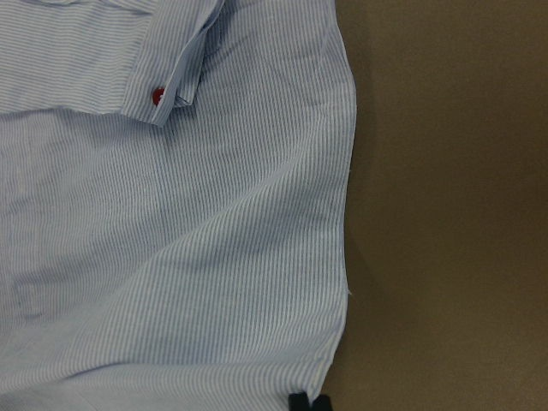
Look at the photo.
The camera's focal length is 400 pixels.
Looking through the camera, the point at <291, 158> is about 25 cm away.
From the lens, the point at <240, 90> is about 26 cm away.
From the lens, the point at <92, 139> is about 28 cm away.
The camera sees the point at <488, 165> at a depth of 23 cm.
